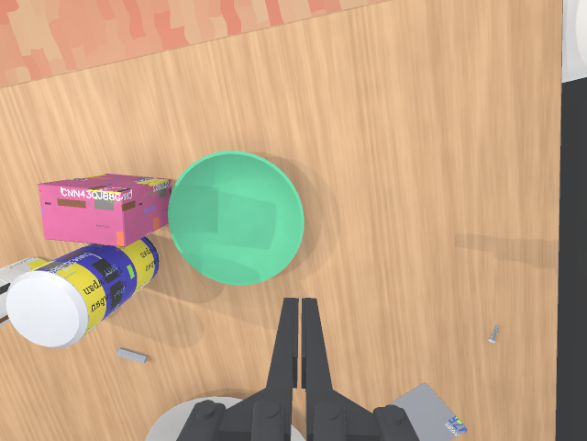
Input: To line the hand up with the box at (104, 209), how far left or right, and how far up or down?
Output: Left 158 mm and up 22 mm.
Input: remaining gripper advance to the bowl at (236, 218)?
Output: 198 mm.
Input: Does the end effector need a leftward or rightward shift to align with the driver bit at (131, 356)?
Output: Left.
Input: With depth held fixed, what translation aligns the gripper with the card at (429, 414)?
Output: Right 155 mm and down 241 mm.
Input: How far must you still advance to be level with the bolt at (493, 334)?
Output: 186 mm.
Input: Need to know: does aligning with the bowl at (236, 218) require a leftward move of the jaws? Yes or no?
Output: Yes.
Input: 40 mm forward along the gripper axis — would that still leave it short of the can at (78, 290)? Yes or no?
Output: Yes.
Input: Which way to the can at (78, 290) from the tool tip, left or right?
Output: Left.
